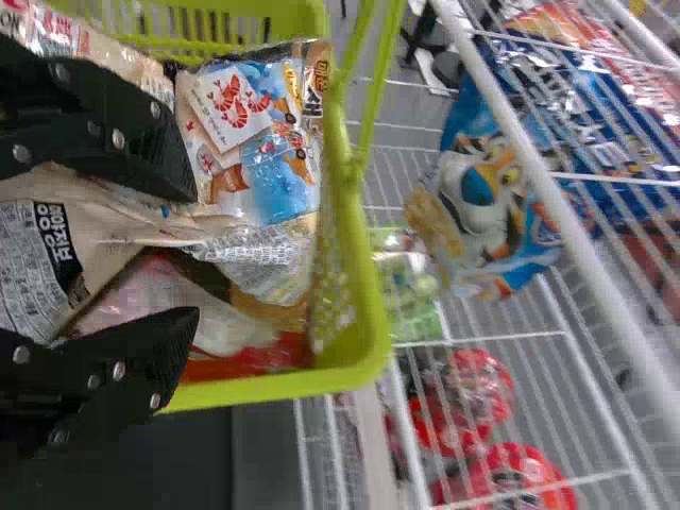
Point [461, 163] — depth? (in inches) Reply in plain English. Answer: 19.6 inches, roughly.
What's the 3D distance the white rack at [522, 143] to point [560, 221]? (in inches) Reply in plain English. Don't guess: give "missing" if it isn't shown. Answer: About 2.2 inches apart.
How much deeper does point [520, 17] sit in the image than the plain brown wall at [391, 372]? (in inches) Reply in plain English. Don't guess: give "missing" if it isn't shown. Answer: missing
